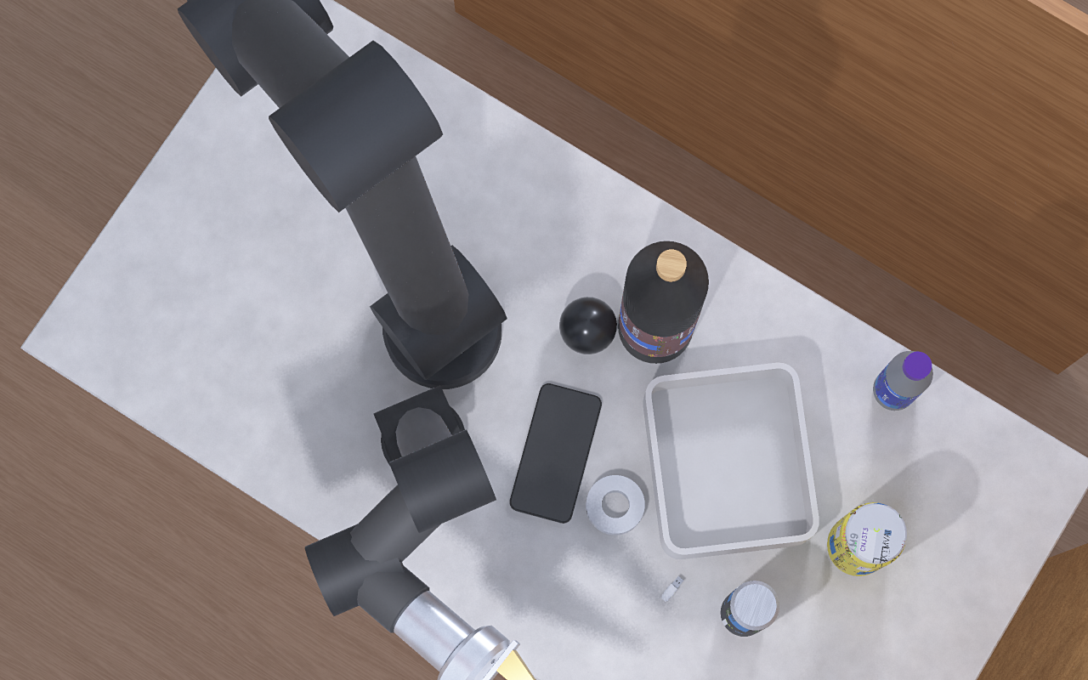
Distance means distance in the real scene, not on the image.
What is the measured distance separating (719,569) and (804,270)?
1.07 metres

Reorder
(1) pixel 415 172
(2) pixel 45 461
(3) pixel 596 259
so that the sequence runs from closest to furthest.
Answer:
(1) pixel 415 172
(3) pixel 596 259
(2) pixel 45 461

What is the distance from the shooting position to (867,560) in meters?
2.15

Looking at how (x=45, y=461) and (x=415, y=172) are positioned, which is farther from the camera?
(x=45, y=461)

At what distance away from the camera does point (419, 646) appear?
6.243 feet

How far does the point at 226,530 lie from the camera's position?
317.9cm

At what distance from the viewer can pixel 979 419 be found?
2.32 meters

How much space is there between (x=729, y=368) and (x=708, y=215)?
3.404ft

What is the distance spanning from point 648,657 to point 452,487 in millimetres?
495

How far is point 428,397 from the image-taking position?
2.20 meters

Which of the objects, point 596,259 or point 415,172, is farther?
point 596,259

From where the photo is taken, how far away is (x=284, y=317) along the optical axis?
7.694 ft

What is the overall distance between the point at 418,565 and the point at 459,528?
2.48 inches

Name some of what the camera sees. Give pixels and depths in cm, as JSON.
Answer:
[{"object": "phone", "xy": [555, 453], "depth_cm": 230.4}, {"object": "ball", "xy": [587, 325], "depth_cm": 227.5}]

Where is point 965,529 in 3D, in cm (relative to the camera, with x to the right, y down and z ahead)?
(48.2, 21.8, 229.4)

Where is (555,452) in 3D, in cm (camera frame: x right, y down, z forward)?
(1.3, 13.0, 230.4)

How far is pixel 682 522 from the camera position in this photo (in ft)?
7.52

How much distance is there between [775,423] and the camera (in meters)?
2.32
